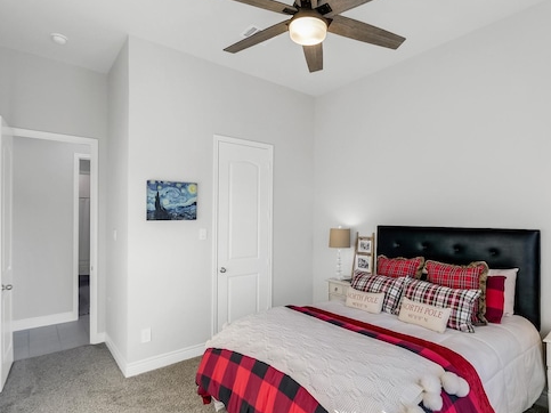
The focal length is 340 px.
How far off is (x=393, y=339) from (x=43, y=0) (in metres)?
3.47

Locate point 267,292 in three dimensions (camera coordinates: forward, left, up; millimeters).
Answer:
(4058, 83, -1041)

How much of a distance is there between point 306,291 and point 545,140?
3.04 m

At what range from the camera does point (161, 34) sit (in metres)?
3.19

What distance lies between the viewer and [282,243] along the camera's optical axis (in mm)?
4216

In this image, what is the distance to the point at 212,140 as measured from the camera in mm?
3660

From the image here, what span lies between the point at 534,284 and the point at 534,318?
0.84 feet

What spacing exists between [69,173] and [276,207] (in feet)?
9.40

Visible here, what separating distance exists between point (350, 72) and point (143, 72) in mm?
2119

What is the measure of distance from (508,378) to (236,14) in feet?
10.5

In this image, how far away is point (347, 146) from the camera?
411 centimetres

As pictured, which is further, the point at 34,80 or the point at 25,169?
the point at 25,169

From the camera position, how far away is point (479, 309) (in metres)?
2.29

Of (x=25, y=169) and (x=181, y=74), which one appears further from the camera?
(x=25, y=169)

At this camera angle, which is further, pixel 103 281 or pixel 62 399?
pixel 103 281

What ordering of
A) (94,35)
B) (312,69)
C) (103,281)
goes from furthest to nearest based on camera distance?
(103,281), (94,35), (312,69)

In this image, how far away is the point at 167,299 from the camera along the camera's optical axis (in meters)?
3.35

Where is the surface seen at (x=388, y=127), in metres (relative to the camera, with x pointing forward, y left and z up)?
(3.64, -1.23, 0.85)

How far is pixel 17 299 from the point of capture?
4450 mm

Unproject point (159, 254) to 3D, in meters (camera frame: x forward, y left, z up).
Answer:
(3.31, 1.09, -0.47)

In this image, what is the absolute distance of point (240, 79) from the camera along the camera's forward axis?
3893mm

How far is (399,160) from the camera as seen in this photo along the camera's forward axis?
11.5 ft

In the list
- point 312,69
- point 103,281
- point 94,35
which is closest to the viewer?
point 312,69
